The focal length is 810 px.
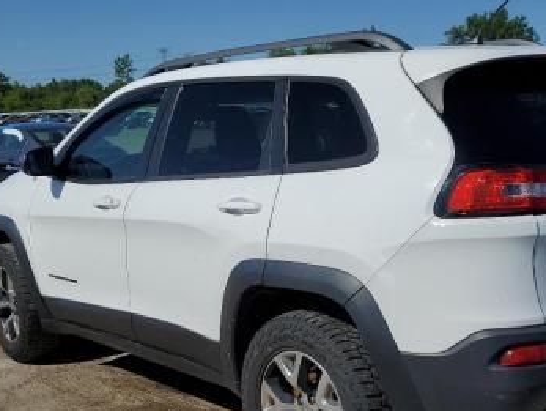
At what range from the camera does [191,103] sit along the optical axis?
4022mm

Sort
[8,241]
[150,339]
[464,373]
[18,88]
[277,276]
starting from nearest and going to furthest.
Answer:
[464,373], [277,276], [150,339], [8,241], [18,88]

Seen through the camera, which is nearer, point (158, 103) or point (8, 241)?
point (158, 103)

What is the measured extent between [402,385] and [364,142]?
0.90 m

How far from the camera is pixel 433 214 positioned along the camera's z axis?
2.68 metres

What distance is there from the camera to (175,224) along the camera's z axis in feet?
12.3

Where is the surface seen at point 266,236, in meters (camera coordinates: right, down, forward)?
(-0.02, 0.13, 3.25)

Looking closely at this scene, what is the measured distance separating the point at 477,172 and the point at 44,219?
2.96m

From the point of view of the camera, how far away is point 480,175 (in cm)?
264

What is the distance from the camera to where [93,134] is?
4666 mm

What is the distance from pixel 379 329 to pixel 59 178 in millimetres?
2599

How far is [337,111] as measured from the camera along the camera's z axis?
3205mm

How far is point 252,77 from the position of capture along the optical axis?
370 centimetres

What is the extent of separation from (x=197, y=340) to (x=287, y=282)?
0.80 m

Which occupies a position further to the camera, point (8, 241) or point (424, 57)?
point (8, 241)

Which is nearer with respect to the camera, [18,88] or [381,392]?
[381,392]

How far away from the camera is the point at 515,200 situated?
261cm

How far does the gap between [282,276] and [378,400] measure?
0.61 metres

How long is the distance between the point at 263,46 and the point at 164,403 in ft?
6.82

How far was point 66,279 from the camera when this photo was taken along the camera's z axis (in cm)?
469

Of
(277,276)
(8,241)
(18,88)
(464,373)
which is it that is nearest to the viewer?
(464,373)

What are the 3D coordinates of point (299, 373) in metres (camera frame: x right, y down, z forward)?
(0.11, 0.67, 3.18)

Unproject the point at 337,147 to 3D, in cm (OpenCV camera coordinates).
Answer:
(25, -22, 313)
